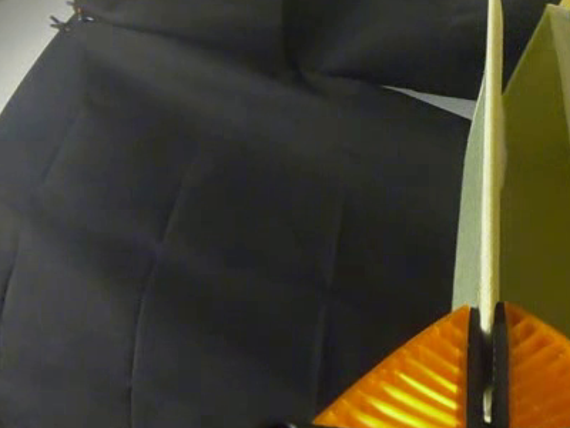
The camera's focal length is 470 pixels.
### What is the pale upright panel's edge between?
The panel's lower edge is between the two orange gripper fingers.

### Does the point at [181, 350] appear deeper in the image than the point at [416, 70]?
nope

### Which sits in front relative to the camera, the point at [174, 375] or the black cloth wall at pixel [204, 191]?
the point at [174, 375]

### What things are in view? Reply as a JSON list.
["black cloth", "pale green panel", "orange ribbed gripper fingers"]

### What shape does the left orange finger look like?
It looks roughly triangular, with a ribbed surface.

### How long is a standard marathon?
A standard marathon is about 42.2 kilometres long.

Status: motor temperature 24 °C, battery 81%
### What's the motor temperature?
24 °C

